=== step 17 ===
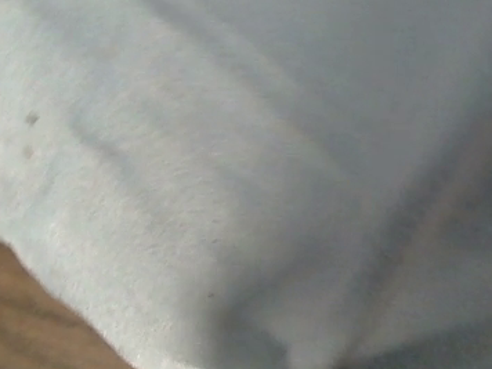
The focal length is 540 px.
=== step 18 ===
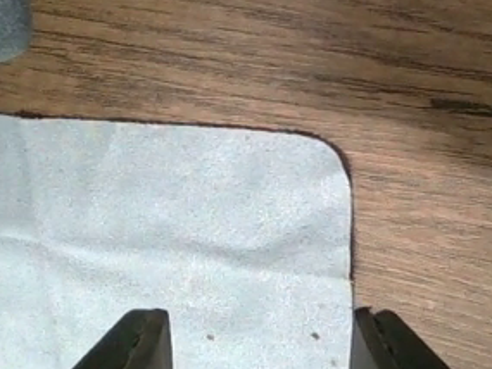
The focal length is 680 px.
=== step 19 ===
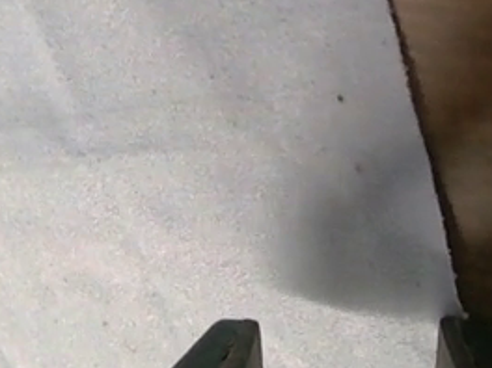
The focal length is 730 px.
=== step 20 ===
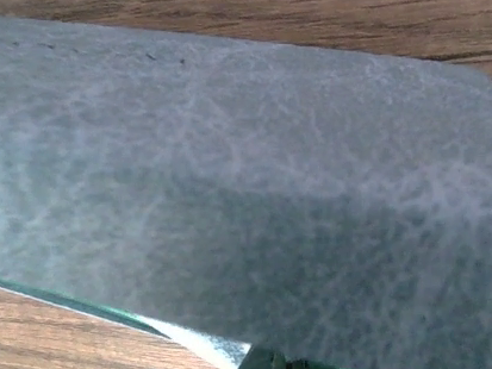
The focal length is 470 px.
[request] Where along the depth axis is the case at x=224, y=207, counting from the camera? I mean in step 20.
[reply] 36 millimeters.
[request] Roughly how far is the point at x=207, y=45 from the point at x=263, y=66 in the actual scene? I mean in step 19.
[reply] 8 millimeters.
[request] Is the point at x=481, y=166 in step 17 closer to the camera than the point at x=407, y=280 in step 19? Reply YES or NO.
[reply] YES.
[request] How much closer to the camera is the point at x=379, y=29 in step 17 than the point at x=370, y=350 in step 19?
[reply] 31 millimeters.
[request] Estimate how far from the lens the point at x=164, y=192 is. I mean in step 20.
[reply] 37 millimeters.
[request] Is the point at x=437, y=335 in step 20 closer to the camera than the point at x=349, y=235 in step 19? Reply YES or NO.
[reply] YES.
